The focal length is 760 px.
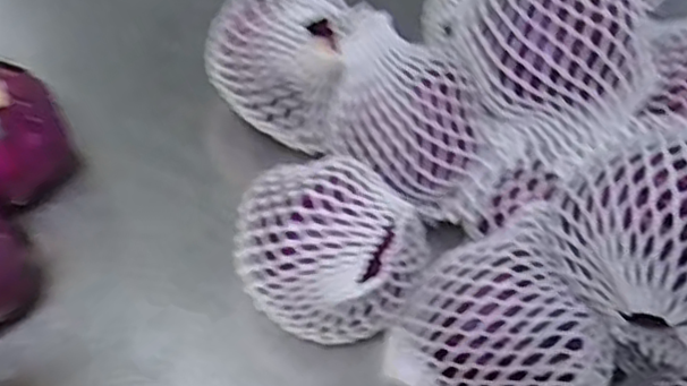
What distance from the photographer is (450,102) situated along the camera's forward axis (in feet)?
1.785

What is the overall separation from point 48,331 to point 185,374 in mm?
105

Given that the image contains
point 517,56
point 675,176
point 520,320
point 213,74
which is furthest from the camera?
point 213,74

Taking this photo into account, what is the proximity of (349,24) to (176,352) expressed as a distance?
269 mm

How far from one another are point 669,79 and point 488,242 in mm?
219

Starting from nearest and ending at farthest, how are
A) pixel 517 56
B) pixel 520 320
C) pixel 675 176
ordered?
1. pixel 675 176
2. pixel 520 320
3. pixel 517 56

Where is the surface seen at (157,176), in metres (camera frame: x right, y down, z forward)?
(-0.151, -0.014, 0.608)

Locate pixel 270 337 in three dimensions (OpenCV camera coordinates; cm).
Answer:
(-5.4, 10.6, 56.2)

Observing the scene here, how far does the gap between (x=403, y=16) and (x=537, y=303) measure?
315mm

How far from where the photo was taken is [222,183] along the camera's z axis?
2.035 ft

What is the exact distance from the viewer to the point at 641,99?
1.771 feet

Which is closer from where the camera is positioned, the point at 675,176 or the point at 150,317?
the point at 675,176

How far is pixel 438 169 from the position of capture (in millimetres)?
545

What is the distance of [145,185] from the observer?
0.602 m

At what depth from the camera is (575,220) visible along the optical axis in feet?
1.484

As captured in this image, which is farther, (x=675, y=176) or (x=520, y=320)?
(x=520, y=320)

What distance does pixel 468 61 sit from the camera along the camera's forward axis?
555 millimetres

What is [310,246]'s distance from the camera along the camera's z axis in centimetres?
47.8

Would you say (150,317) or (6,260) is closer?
(6,260)

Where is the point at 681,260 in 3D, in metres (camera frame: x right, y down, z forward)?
(0.176, 0.035, 0.417)

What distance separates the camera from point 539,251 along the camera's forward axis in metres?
0.495

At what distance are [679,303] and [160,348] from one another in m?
0.334
